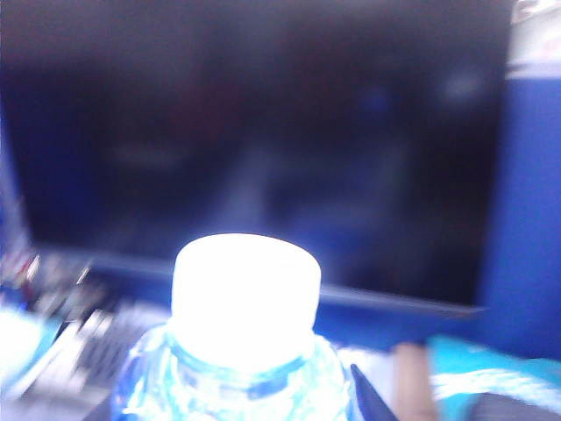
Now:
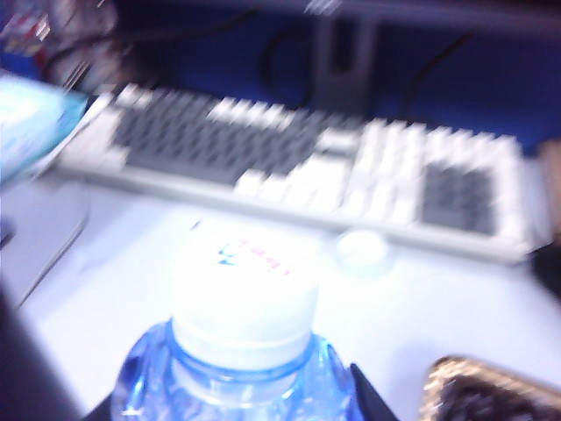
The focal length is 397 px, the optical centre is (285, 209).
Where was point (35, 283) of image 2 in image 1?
out of view
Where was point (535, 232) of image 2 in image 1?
out of view
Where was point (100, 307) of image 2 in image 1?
out of view
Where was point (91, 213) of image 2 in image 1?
out of view
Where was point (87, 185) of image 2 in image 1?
[53, 402]
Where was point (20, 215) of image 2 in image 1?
out of view
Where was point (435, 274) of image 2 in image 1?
out of view
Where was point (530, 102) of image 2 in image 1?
[378, 318]
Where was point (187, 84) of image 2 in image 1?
[141, 298]
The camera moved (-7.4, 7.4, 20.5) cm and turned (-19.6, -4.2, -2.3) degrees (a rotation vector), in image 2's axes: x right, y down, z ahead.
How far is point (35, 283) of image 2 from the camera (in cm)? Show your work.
Match in image 1: out of view, so can't triangulate
Depth ≈ 31.5 cm
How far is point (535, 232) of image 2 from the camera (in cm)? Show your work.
Match in image 1: out of view, so can't triangulate
Depth ≈ 36.3 cm
